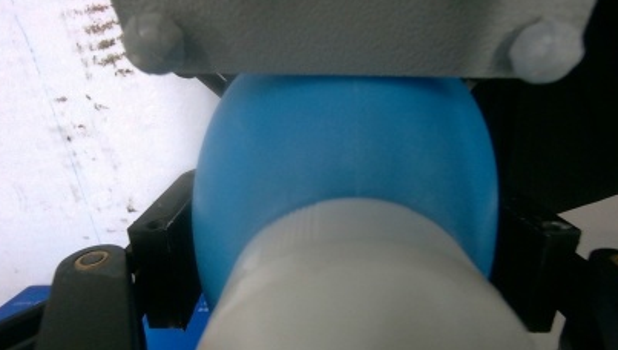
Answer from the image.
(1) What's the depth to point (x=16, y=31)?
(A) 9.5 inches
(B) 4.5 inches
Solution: A
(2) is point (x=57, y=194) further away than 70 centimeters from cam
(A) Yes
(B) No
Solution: B
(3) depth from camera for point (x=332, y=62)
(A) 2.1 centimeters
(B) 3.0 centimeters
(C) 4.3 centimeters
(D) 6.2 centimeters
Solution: D
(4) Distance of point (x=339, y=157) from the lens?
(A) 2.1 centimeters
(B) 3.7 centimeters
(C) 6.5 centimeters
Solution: C
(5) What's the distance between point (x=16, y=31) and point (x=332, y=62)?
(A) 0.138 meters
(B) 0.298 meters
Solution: B
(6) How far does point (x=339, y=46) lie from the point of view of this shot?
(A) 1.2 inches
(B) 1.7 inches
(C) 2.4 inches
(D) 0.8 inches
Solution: C
